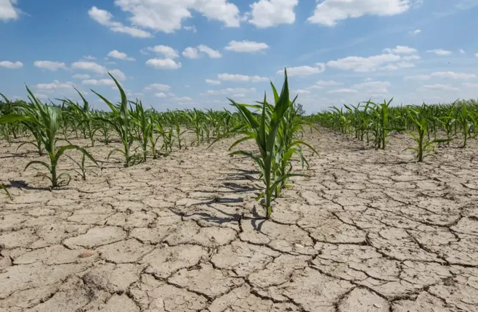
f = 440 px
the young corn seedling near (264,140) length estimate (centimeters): 40.0
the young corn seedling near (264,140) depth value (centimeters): 118.5
